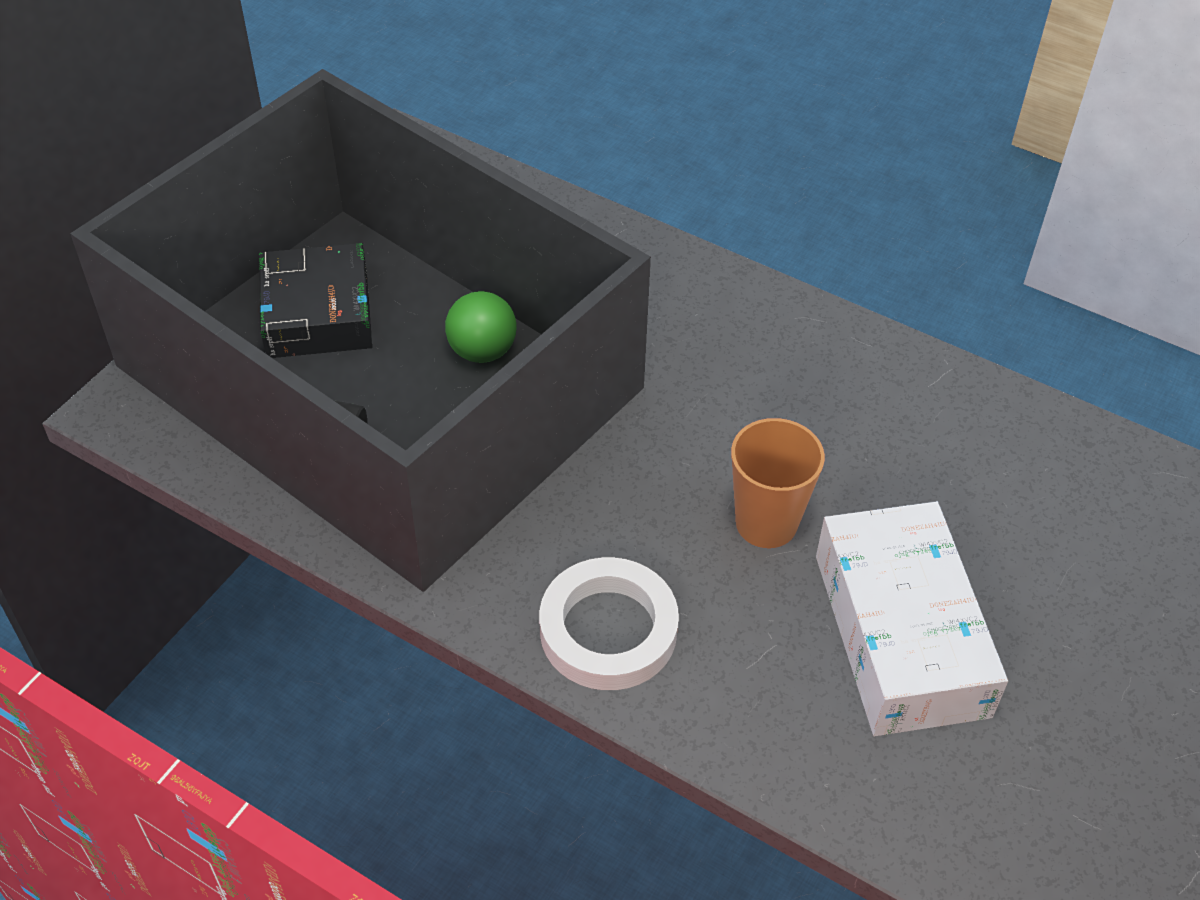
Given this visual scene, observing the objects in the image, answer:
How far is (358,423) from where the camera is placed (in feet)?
3.900

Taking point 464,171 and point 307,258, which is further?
point 307,258

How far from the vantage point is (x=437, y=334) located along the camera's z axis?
147.8 centimetres

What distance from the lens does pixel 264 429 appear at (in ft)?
4.275

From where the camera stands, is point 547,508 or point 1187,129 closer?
point 547,508

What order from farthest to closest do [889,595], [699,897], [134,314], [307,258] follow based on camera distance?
1. [699,897]
2. [307,258]
3. [134,314]
4. [889,595]

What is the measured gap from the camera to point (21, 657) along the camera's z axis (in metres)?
2.169

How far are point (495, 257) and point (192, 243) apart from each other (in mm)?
282

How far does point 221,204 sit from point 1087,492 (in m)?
0.837

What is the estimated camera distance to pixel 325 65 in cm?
302.7

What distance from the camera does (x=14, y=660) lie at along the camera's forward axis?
1.062 meters

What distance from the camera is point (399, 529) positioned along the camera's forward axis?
124.4 centimetres

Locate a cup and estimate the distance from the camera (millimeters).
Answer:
(778,466), 1327 millimeters

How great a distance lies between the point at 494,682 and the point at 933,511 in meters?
0.392

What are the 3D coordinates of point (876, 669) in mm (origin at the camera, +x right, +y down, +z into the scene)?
(214, 170, 1183)

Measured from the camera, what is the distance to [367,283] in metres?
1.513

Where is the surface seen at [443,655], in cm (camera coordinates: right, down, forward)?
(-13.0, 17.1, 127.4)

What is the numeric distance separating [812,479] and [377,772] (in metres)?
1.025
